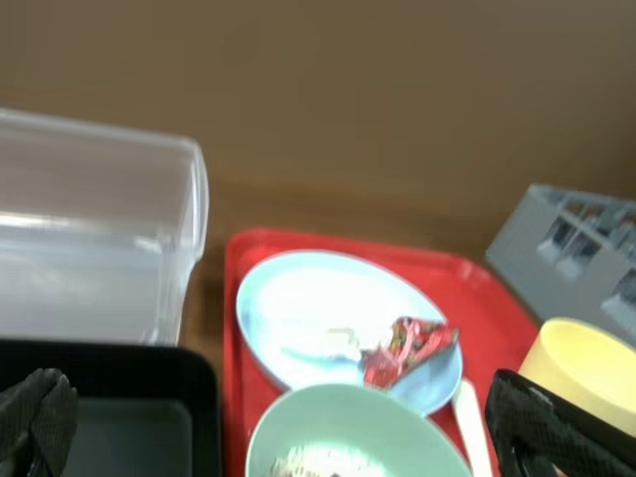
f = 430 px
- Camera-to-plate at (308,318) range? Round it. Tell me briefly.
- About 14 inches from the camera.
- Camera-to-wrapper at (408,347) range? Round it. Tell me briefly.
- About 14 inches from the camera.
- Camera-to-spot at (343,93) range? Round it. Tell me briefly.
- About 22 inches from the camera.
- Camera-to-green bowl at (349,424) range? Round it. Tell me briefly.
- About 11 inches from the camera.
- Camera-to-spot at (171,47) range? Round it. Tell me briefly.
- About 19 inches from the camera.
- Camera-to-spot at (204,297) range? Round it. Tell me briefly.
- About 14 inches from the camera.
